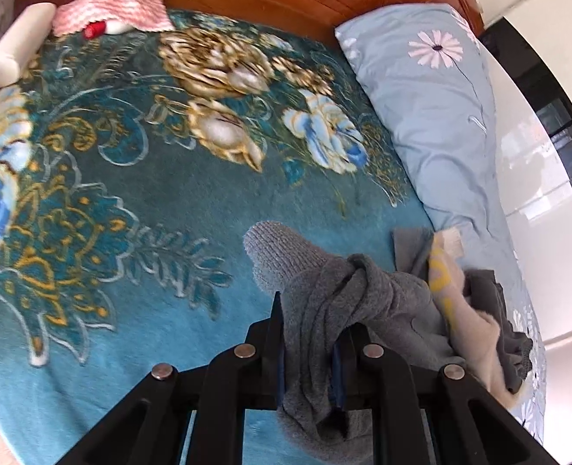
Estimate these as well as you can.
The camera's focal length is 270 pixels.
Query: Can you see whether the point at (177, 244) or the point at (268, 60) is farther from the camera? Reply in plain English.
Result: In terms of distance to the camera, between the point at (177, 244) and the point at (268, 60) the larger belongs to the point at (268, 60).
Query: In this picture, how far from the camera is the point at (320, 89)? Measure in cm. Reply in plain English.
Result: The depth at the point at (320, 89) is 49.3 centimetres.
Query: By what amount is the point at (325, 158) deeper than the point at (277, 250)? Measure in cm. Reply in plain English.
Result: Depth-wise, the point at (325, 158) exceeds the point at (277, 250) by 29.1 centimetres.
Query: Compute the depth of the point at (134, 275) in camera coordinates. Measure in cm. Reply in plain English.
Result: The depth of the point at (134, 275) is 19.2 centimetres.
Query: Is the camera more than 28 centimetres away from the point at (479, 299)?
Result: yes
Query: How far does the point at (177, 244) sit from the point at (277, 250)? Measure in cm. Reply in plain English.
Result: The straight-line distance between the point at (277, 250) and the point at (177, 244) is 14.3 centimetres.
